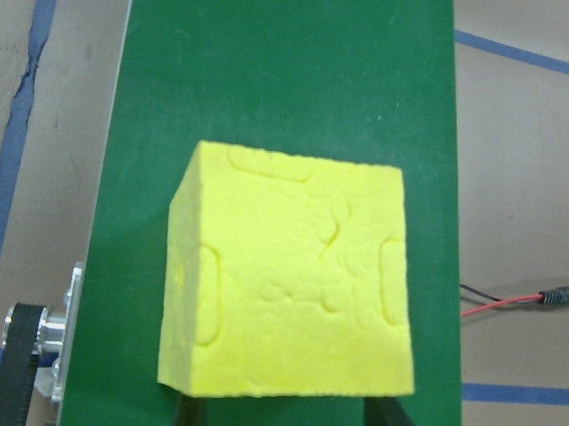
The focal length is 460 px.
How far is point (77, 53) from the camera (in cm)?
24.9
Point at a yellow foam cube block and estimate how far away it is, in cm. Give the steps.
Location: (287, 272)
Endpoints: (286, 154), (286, 395)
Size in the image = 395 - 154 = 241 px
Actual size ≈ 6.1 cm
Depth = focal length * actual size / size in the image = 460 * 6.1 / 241 = 11.6 cm
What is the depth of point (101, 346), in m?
0.156
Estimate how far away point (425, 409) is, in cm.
13.8
